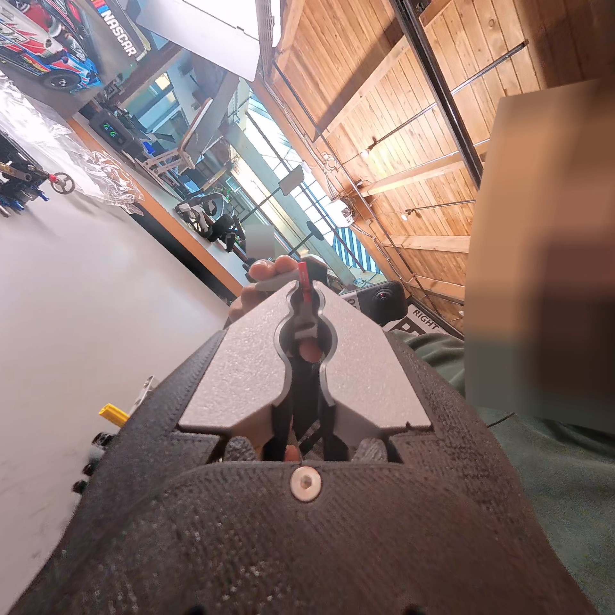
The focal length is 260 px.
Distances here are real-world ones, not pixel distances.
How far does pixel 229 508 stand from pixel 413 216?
5.353 m

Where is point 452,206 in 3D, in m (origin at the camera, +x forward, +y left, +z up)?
(3.783, -2.125, 1.481)

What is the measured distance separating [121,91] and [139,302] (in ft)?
18.573

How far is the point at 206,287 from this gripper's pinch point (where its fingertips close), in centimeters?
56.3

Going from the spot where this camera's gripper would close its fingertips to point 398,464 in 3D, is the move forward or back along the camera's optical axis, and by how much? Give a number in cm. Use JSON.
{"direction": "back", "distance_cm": 9.4}

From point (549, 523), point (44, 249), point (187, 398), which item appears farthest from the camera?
point (44, 249)

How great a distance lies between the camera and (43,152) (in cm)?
35.4

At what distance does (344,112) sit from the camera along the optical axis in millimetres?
3743

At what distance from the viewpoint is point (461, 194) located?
3496mm

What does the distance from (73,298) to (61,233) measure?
0.401 ft

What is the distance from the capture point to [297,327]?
18.7cm

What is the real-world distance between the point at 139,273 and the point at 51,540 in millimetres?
352

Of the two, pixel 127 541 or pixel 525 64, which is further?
pixel 525 64

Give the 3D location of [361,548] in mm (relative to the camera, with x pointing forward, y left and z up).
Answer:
(42, -9, -40)

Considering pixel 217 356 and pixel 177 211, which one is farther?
pixel 177 211

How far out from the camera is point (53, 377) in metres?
0.162

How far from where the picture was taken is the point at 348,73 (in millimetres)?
3468

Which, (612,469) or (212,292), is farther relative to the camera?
(212,292)

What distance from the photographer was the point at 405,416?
2.63 inches

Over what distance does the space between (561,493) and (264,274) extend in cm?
29.3

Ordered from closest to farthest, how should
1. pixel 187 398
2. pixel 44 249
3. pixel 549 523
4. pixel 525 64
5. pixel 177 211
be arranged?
pixel 187 398 → pixel 549 523 → pixel 44 249 → pixel 177 211 → pixel 525 64

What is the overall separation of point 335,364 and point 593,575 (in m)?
0.244

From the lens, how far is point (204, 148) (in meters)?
1.231

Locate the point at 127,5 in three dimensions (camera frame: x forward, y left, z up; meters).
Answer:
(0.464, 0.324, 0.543)

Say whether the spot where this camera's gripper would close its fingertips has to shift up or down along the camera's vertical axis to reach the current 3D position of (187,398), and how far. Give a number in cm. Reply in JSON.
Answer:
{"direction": "down", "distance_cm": 3.9}

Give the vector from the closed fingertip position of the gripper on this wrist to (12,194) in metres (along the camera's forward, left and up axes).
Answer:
(0.106, 0.296, 0.099)

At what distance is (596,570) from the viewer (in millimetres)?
165
